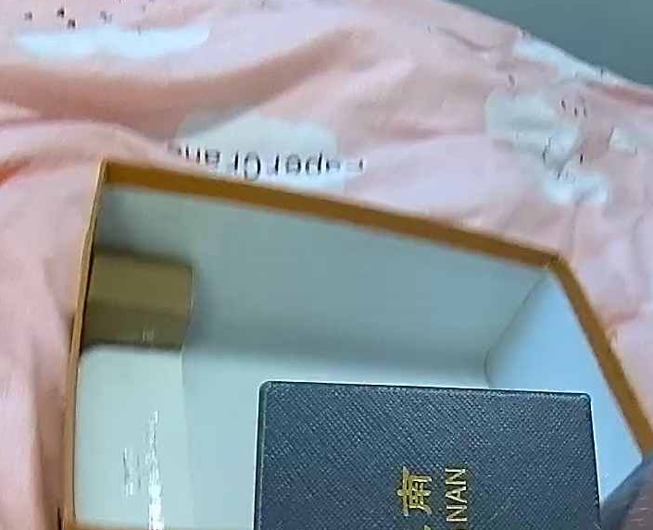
[request] camera to point x=294, y=516 distance pls
[reply] 4.8 inches
[request] Could you figure out which of point x=586, y=473 and point x=609, y=323 is farther away?
[reply] Point x=609, y=323
[request] So is point x=385, y=228 further from the camera than 40 inches, would you say?
[reply] No
[request] How far from the camera would you say point x=47, y=380 is?
[reply] 13.4 inches
[request] Tell me the distance from the viewpoint to point x=441, y=524.
[reply] 4.7 inches
[request] Tell me the distance from the camera to point x=573, y=511.
[reply] 4.8 inches
[request] In the actual world, point x=294, y=516 is how far from point x=573, y=511?
[reply] 2.1 inches
